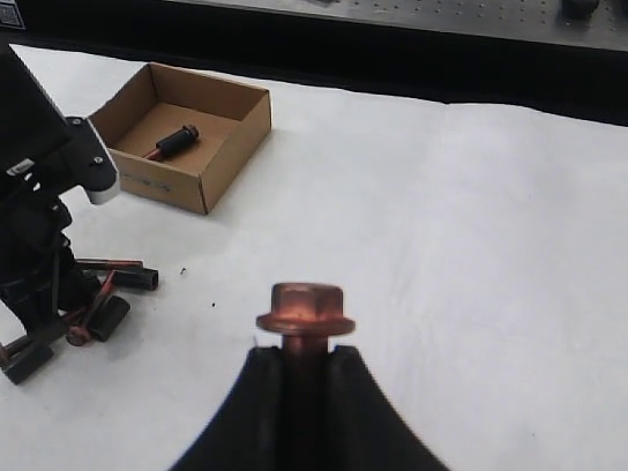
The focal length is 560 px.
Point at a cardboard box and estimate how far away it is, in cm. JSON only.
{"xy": [164, 98], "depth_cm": 66.8}
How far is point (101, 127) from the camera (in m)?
0.585
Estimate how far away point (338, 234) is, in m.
0.527
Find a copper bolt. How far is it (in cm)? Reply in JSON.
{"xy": [305, 313], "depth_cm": 11.0}
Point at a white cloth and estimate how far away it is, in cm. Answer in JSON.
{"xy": [490, 237], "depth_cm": 52.1}
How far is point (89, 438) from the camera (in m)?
0.398
